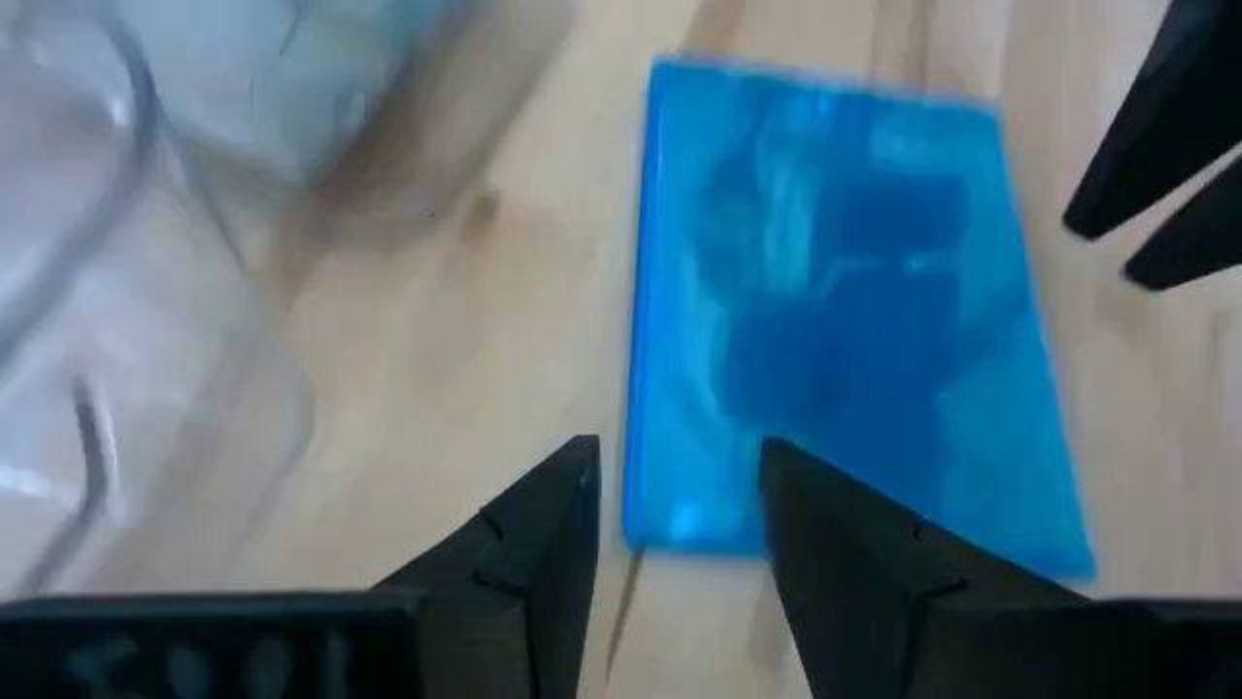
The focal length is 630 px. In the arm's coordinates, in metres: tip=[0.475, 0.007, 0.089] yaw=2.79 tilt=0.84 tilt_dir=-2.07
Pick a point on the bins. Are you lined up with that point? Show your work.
Bins: pixel (134, 232)
Going straight down, the gripper lands at: (623, 545)
Error right in the image ≈ -0.158 m
Error up in the image ≈ 0.094 m
Image right, in the arm's axes = (cos(yaw), sin(yaw)) = (cos(2.79), sin(2.79)) = (-0.939, 0.344)
Image up, in the arm's axes = (-sin(yaw), cos(yaw)) = (-0.344, -0.939)
Move = error right × image right + error up × image up = -0.158 × (-0.939, 0.344) + 0.094 × (-0.344, -0.939) = (0.116, -0.143) m
Target = tip + move = (0.475, 0.007) + (0.116, -0.143) = (0.591, -0.136) m
Length of the move = √(0.116² + (-0.143)²) = 0.184 m
Lined up (within 0.02 m)? 0.184 ≥ 0.02, so no
